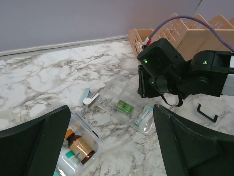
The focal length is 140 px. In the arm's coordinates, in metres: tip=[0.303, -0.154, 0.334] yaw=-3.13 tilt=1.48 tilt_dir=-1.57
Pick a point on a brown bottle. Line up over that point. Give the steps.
Brown bottle: at (81, 147)
Going straight down, the gripper lands at: (97, 155)
Gap right in the picture ~ -0.044 m
Gap up in the picture ~ 0.020 m
Picture right, in the arm's axes = (cos(yaw), sin(yaw)) = (cos(-3.13), sin(-3.13)) = (-1.000, -0.012)
Picture up, in the arm's axes = (-sin(yaw), cos(yaw)) = (0.012, -1.000)
Move = gap right * picture right + gap up * picture up = -0.044 * (-1.000, -0.012) + 0.020 * (0.012, -1.000) = (0.044, -0.019) m
New position = tip + move = (0.303, -0.154) + (0.044, -0.019) = (0.347, -0.173) m
Distance to move = sqrt(0.044**2 + (-0.019)**2) = 0.048 m
Lined up already (within 0.02 m)? 0.048 >= 0.02, so no
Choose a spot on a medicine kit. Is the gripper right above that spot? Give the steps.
Medicine kit: at (84, 136)
Going straight down, the gripper lands at: (97, 155)
Gap right in the picture ~ -0.037 m
Gap up in the picture ~ 0.048 m
Picture right, in the arm's axes = (cos(yaw), sin(yaw)) = (cos(-3.13), sin(-3.13)) = (-1.000, -0.012)
Picture up, in the arm's axes = (-sin(yaw), cos(yaw)) = (0.012, -1.000)
Move = gap right * picture right + gap up * picture up = -0.037 * (-1.000, -0.012) + 0.048 * (0.012, -1.000) = (0.038, -0.048) m
New position = tip + move = (0.303, -0.154) + (0.038, -0.048) = (0.341, -0.202) m
Distance to move = sqrt(0.038**2 + (-0.048)**2) = 0.061 m
Lined up (within 0.02 m)? 0.061 >= 0.02, so no
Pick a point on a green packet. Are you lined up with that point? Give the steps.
Green packet: at (124, 107)
Going straight down, the gripper lands at: (97, 155)
Gap right in the picture ~ 0.082 m
Gap up in the picture ~ 0.159 m
Picture right, in the arm's axes = (cos(yaw), sin(yaw)) = (cos(-3.13), sin(-3.13)) = (-1.000, -0.012)
Picture up, in the arm's axes = (-sin(yaw), cos(yaw)) = (0.012, -1.000)
Move = gap right * picture right + gap up * picture up = 0.082 * (-1.000, -0.012) + 0.159 * (0.012, -1.000) = (-0.080, -0.160) m
New position = tip + move = (0.303, -0.154) + (-0.080, -0.160) = (0.223, -0.314) m
Distance to move = sqrt((-0.080)**2 + (-0.160)**2) = 0.179 m
Lined up (within 0.02 m)? 0.179 >= 0.02, so no
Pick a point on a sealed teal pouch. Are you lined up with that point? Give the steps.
Sealed teal pouch: at (144, 117)
Going straight down, the gripper lands at: (97, 155)
Gap right in the picture ~ 0.152 m
Gap up in the picture ~ 0.130 m
Picture right, in the arm's axes = (cos(yaw), sin(yaw)) = (cos(-3.13), sin(-3.13)) = (-1.000, -0.012)
Picture up, in the arm's axes = (-sin(yaw), cos(yaw)) = (0.012, -1.000)
Move = gap right * picture right + gap up * picture up = 0.152 * (-1.000, -0.012) + 0.130 * (0.012, -1.000) = (-0.150, -0.132) m
New position = tip + move = (0.303, -0.154) + (-0.150, -0.132) = (0.153, -0.286) m
Distance to move = sqrt((-0.150)**2 + (-0.132)**2) = 0.200 m
Lined up (within 0.02 m)? 0.200 >= 0.02, so no
